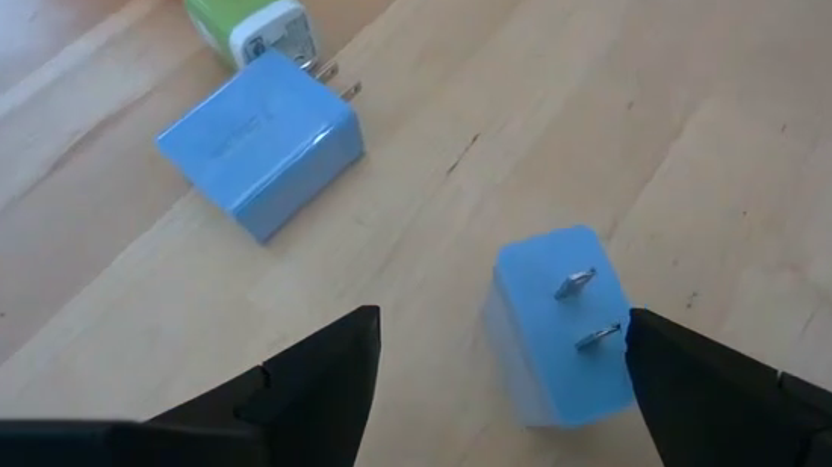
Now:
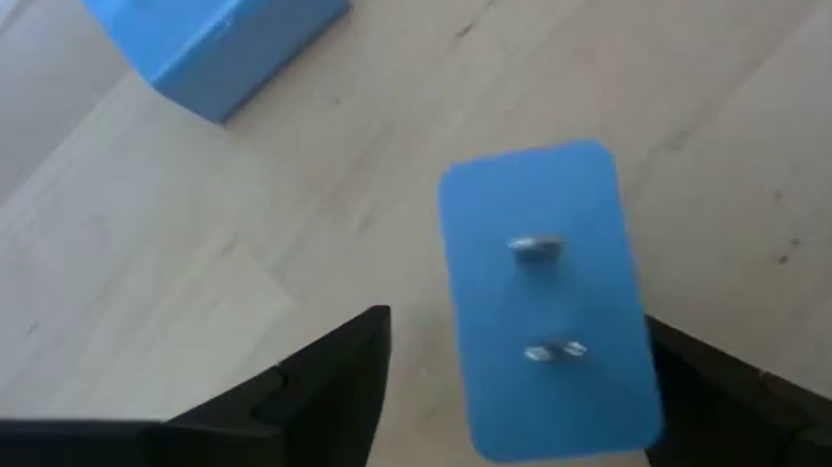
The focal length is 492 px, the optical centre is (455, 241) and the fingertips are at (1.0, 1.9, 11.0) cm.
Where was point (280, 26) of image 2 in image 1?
[321, 169]
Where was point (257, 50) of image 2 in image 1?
[303, 186]
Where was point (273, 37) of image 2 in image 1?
[314, 176]
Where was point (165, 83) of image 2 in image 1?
[239, 212]
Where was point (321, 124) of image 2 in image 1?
[349, 240]
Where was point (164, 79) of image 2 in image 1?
[238, 208]
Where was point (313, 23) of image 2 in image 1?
[341, 166]
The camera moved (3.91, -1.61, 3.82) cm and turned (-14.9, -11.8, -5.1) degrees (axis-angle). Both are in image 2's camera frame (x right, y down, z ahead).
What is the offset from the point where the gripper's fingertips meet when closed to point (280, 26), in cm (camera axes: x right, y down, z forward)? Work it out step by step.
In image 1: (321, 169)
Lens distortion: small
Corrected for the turn = (321, 169) rotated by (14.9, 11.8, 5.1) degrees = (433, 27)
Shift in x = 433 - 280 = 153 px
Pixels from centre = 433 - 455 = -22 px
Depth = (focal length * move right - pixels from centre * move ahead) / shift = (492 * 3.91 - (-22) * 3.82) / 153 = (1923.72 - (-84.04)) / 153 = 2007.76 / 153 = 13.1 cm
Right of the camera = (x - centre x) * depth / focal length = (280 - 455) * 13.1 / 492 = -4.7 cm
Down from the camera = (y - centre y) * depth / focal length = (26 - 241) * 13.1 / 492 = -5.7 cm
Offset = (right, down, depth) - fingertips = (-4.7, -5.7, 13.1) - (1.0, 1.9, 11.0) = (-5.7, -7.6, 2.1) cm
If I closed now, would that point be between the fingertips? no
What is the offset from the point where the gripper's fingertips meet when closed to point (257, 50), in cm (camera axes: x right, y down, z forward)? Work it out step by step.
In image 1: (303, 186)
Lens distortion: small
Corrected for the turn = (303, 186) rotated by (14.9, 11.8, 5.1) degrees = (414, 45)
Shift in x = 414 - 257 = 157 px
Pixels from centre = 414 - 455 = -41 px
Depth = (focal length * move right - pixels from centre * move ahead) / shift = (492 * 3.91 - (-41) * 3.82) / 157 = (1923.72 - (-156.62)) / 157 = 2080.34 / 157 = 13.3 cm
Right of the camera = (x - centre x) * depth / focal length = (257 - 455) * 13.3 / 492 = -5.4 cm
Down from the camera = (y - centre y) * depth / focal length = (50 - 241) * 13.3 / 492 = -5.2 cm
Offset = (right, down, depth) - fingertips = (-5.4, -5.2, 13.3) - (1.0, 1.9, 11.0) = (-6.4, -7.1, 2.3) cm
If I closed now, would that point be between the fingertips? no
